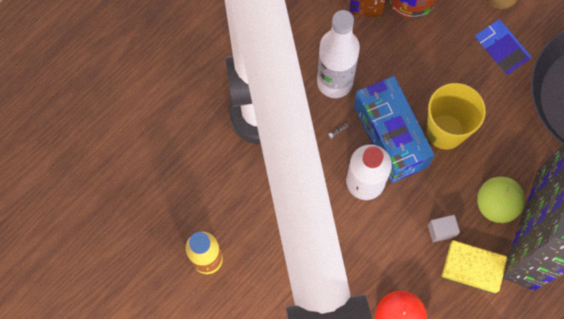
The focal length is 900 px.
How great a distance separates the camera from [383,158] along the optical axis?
51.36 inches

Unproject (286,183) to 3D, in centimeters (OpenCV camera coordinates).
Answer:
(0.5, 2.4, 89.4)

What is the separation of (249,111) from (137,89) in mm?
225

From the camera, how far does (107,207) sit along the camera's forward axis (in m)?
1.427

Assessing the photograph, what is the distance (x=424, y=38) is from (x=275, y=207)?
2.281 feet

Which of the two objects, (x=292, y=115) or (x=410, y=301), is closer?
(x=292, y=115)

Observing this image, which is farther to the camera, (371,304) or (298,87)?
(371,304)

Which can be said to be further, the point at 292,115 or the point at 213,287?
the point at 213,287

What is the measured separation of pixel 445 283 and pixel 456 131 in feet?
0.818

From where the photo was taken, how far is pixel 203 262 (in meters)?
1.308

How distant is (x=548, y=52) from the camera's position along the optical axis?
146.4cm

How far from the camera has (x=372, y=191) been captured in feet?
4.516

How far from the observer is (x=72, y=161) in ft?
4.757

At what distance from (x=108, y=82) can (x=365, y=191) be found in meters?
0.466

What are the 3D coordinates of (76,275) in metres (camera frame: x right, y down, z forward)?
(-0.319, 0.181, 1.396)

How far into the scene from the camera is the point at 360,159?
4.355 ft

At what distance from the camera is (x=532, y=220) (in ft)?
4.286
